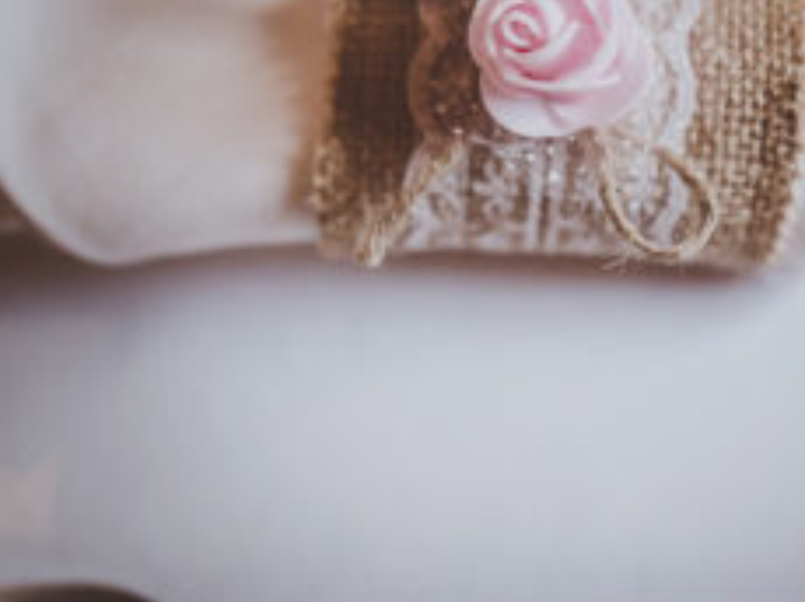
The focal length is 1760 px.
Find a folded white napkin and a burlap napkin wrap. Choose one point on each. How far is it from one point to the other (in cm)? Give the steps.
Folded white napkin: at (236, 99), depth ≈ 30.4 cm
Burlap napkin wrap: at (586, 180), depth ≈ 29.3 cm
Gap across the image ≈ 6.1 cm
Depth gap = 30.4 - 29.3 = 1.1 cm
Total distance = √(gap across the image² + depth gap²) = √(6.1² + 1.1²) = 6.2 cm
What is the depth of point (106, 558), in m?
0.326
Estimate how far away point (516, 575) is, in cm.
32.5
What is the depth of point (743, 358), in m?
0.330
